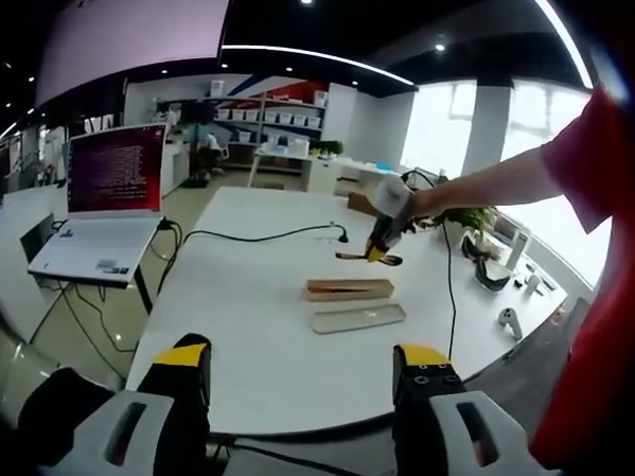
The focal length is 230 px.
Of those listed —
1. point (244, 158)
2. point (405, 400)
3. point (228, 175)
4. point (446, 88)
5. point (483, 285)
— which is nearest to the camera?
point (405, 400)

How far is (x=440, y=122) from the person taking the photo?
324.3cm

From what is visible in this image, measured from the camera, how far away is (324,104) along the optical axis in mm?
5285

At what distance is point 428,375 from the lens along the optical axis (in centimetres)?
7.3

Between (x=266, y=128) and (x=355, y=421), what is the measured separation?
19.932ft

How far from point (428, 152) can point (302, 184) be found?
2456mm

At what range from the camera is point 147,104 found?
13.292ft

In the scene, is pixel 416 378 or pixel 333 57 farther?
pixel 333 57

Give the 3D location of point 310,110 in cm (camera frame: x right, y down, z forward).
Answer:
(-17.9, -342.4, 533.9)

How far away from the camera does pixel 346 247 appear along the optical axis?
2.553ft

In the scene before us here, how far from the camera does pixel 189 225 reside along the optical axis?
238.7 cm

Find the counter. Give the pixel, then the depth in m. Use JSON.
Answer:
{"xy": [254, 285], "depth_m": 0.515}

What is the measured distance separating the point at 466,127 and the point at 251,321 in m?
3.850

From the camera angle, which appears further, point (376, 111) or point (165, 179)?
point (376, 111)

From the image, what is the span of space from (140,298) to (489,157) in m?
4.089

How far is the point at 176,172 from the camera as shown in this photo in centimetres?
347.2

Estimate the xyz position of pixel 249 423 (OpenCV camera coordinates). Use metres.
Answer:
(-0.096, 0.267, 0.230)

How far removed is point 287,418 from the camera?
0.825ft
